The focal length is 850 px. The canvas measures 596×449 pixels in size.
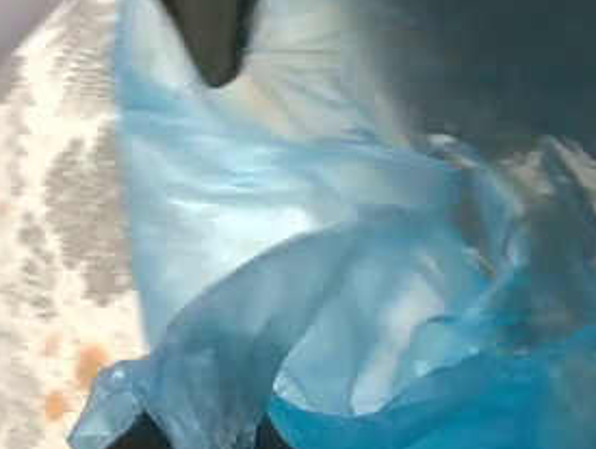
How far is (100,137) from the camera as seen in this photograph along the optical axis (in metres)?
0.61

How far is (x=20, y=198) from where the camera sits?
0.65 m

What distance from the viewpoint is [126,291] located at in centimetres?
53.5

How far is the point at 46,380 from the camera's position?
55.2cm

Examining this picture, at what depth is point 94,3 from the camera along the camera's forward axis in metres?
0.68

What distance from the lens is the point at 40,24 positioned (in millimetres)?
715

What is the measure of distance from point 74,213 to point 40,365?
111mm

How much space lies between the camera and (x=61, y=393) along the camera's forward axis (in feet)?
1.77

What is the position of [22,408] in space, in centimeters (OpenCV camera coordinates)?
(-18.7, 12.5, 55.6)

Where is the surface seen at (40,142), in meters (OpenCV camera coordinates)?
(-0.202, -0.064, 0.655)

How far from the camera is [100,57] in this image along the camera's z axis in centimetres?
64.6

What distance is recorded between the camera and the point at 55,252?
0.59m

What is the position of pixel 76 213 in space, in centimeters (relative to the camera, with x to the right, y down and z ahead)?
(-15.8, -0.8, 59.6)
